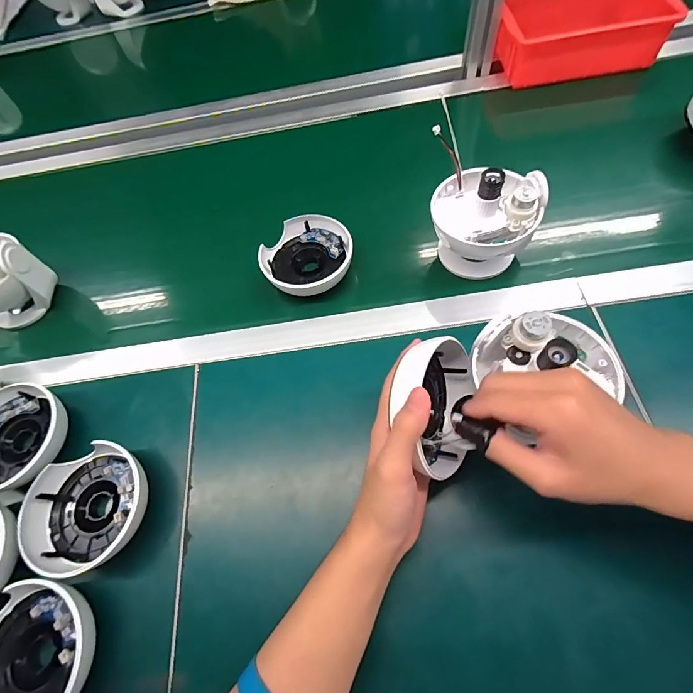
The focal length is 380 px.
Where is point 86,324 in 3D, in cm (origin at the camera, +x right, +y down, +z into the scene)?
(-41.1, -3.4, 59.1)

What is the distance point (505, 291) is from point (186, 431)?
0.415 meters

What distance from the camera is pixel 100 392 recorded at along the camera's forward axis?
0.450 metres

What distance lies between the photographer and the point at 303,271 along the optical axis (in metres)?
0.500

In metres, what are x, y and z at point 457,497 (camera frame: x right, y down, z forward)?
(0.106, 0.145, 0.360)

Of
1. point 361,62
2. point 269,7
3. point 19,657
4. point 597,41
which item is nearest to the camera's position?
point 19,657

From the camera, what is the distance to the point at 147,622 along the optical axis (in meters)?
0.337

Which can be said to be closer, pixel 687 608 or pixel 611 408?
pixel 611 408

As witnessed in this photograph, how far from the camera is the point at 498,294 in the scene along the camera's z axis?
470 millimetres

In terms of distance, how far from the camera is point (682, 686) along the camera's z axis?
0.284 meters

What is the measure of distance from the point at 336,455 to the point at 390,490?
13.4 cm

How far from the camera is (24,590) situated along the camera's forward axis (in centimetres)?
33.6

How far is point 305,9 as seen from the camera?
106.2cm

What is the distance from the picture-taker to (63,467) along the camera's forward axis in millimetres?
387

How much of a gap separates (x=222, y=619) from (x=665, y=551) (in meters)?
0.396

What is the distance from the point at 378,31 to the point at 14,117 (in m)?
1.515

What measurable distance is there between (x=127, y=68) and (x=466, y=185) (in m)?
1.212

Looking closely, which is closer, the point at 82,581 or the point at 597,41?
the point at 82,581

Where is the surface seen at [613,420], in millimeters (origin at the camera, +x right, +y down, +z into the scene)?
(175, 48, 247)

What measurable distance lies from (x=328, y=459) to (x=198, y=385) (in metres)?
0.181

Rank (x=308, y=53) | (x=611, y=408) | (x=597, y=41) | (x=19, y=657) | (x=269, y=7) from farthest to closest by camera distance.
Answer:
(x=308, y=53)
(x=269, y=7)
(x=597, y=41)
(x=19, y=657)
(x=611, y=408)

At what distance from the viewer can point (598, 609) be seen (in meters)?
0.320

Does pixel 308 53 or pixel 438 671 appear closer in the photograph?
pixel 438 671
